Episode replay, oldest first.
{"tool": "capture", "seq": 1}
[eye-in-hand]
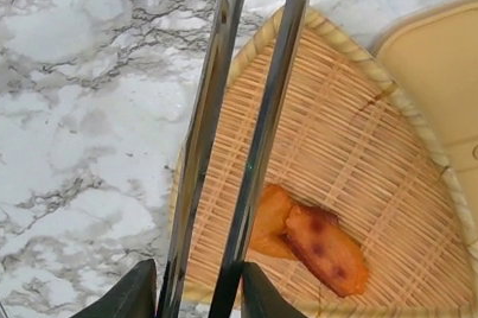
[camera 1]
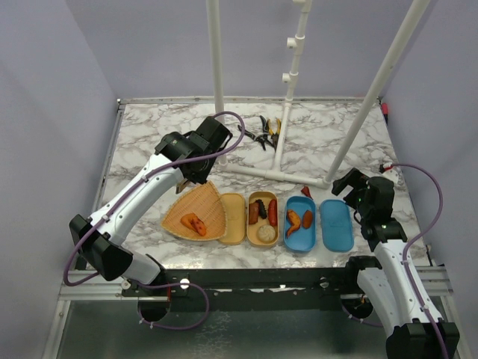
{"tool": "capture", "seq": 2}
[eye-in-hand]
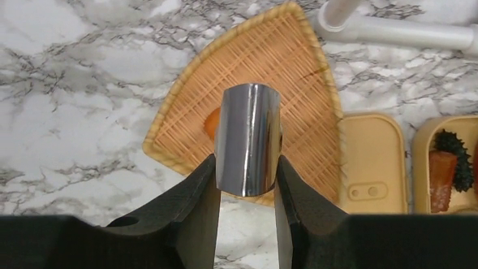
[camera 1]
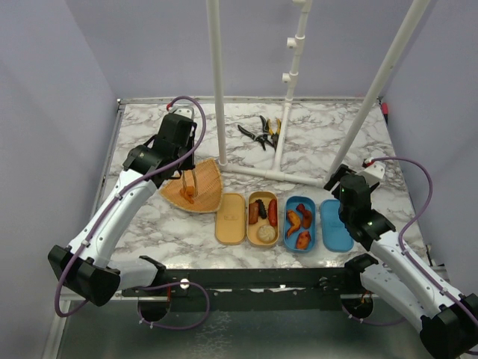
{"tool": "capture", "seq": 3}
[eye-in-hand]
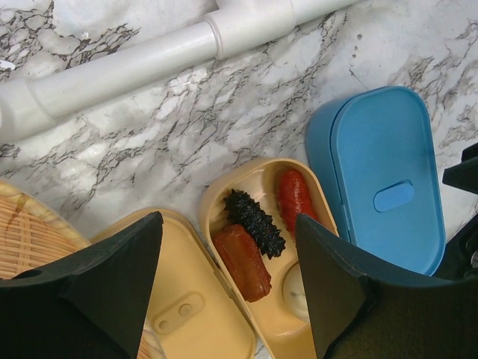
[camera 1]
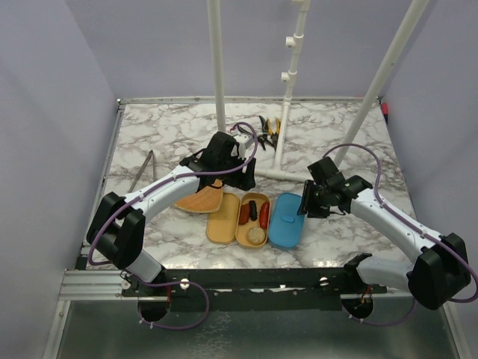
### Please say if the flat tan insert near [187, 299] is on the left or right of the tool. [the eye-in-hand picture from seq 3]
left

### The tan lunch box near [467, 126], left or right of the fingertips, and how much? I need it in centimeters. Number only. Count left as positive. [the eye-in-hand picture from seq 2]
-24.8

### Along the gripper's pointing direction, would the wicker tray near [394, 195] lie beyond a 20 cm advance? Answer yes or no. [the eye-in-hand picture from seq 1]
No

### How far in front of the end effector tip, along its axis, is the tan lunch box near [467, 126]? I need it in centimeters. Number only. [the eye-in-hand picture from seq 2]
15.1

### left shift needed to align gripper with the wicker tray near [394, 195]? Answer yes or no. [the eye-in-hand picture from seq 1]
No

